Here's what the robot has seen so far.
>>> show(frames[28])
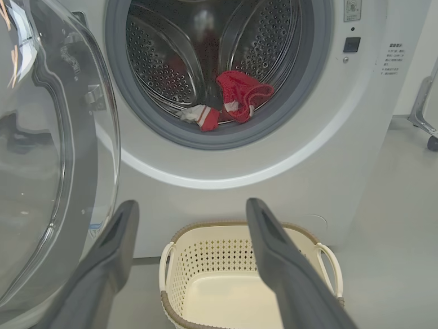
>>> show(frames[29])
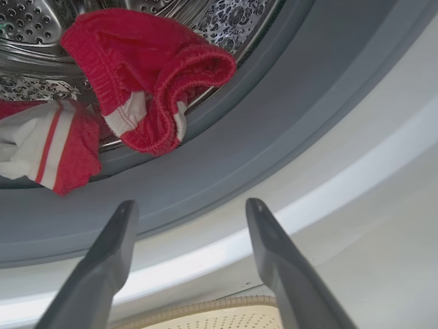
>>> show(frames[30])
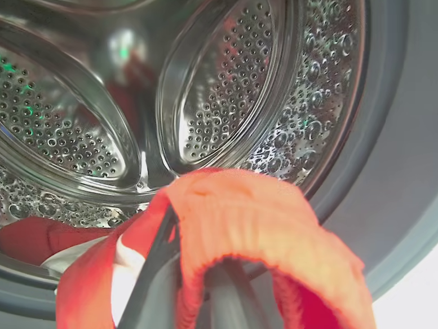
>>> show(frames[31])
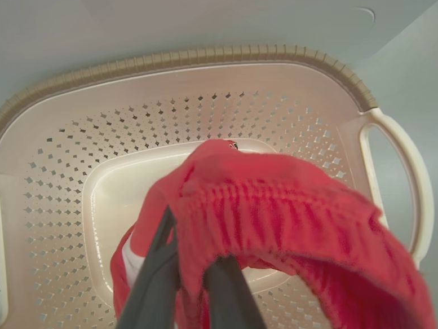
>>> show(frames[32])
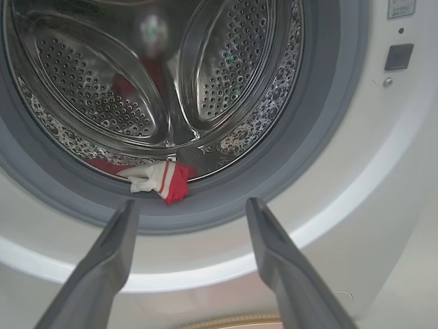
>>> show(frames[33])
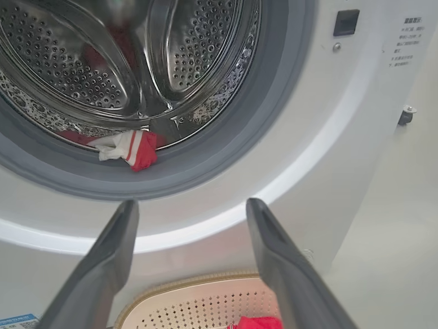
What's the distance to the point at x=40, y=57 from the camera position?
43.2 centimetres
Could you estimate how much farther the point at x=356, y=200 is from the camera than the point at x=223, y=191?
6.5 centimetres
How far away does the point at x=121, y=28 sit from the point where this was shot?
47.2 centimetres
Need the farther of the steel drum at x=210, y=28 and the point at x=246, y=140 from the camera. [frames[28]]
The steel drum at x=210, y=28
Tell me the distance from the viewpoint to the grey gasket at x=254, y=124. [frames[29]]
13.3 centimetres
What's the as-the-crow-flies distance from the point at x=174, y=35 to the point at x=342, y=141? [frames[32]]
33.8 centimetres
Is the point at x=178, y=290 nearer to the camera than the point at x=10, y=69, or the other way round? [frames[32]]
The point at x=10, y=69
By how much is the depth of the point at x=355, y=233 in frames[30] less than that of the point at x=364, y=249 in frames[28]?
51.3 centimetres
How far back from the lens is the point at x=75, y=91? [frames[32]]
46.3 centimetres
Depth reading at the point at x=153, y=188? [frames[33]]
29.4 centimetres
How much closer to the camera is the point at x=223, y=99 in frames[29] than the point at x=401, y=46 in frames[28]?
24.6 centimetres
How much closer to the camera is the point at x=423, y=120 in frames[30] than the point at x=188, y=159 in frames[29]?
3.6 centimetres
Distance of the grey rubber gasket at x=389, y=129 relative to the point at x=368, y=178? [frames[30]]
2.5 centimetres
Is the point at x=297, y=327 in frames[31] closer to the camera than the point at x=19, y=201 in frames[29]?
No
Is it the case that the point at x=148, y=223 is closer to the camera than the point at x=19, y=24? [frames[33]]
Yes
